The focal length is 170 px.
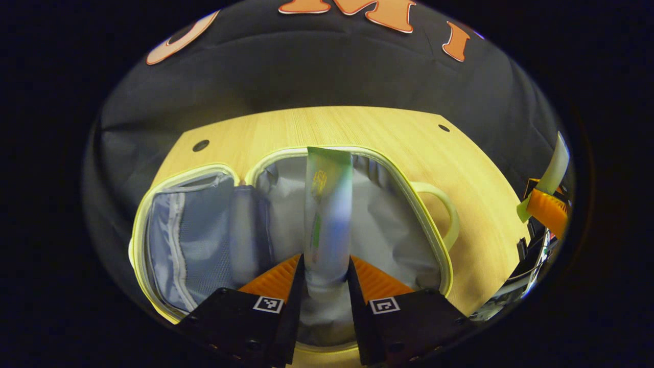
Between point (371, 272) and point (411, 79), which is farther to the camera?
point (411, 79)

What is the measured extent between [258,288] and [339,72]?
54.9cm

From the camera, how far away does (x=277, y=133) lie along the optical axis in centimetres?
38.7

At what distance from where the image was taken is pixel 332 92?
44.4cm

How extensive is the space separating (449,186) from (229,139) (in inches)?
22.69

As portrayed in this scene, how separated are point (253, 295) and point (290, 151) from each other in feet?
0.714

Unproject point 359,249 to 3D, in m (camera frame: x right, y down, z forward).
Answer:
(0.043, 0.095, 0.198)

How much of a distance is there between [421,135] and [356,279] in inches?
20.25

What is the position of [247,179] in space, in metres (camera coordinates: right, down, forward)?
(-0.105, -0.010, 0.197)

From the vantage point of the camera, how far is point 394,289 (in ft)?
0.255

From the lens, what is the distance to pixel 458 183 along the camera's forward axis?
0.318m

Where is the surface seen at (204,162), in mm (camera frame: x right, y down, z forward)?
(-288, -62, 298)

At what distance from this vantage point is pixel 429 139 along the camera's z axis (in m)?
0.426

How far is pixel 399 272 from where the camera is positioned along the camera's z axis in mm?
169

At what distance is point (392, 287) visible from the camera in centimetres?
8.0

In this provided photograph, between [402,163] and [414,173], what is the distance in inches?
1.48

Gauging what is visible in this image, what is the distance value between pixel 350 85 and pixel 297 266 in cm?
54.6

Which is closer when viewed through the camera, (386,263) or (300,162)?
(386,263)

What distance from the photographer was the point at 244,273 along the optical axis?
0.116m

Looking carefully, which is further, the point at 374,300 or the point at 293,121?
the point at 293,121

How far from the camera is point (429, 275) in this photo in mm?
140

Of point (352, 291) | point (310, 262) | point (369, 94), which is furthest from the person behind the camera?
point (369, 94)

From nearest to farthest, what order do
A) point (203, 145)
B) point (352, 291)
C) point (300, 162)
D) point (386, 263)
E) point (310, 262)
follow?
point (352, 291), point (310, 262), point (386, 263), point (300, 162), point (203, 145)
